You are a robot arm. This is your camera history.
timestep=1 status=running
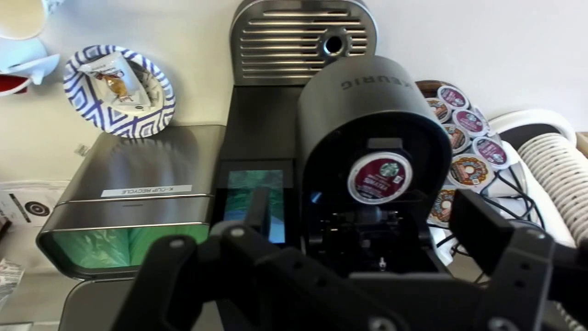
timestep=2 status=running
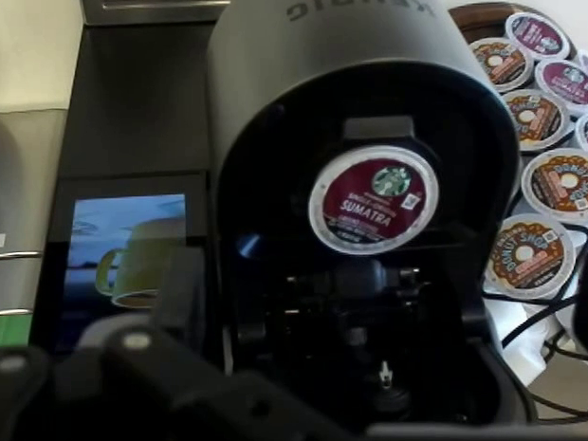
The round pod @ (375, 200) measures 5.0 cm across.
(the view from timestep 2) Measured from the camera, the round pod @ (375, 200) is 26.4 cm away.
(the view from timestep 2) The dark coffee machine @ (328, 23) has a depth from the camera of 25.3 cm.
